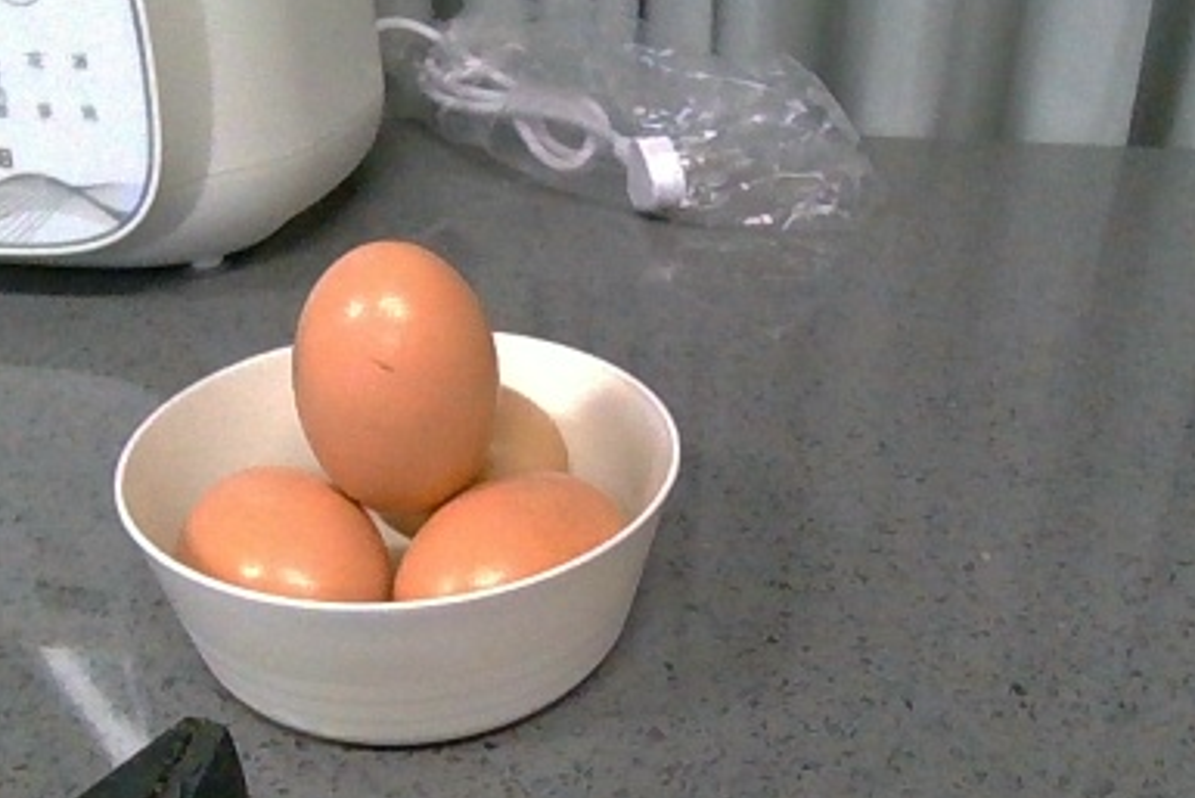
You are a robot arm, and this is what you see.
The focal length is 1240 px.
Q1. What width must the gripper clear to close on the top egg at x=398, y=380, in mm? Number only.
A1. 42

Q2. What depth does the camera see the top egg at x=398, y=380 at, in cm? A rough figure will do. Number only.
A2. 24

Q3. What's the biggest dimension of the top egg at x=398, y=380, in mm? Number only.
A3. 61

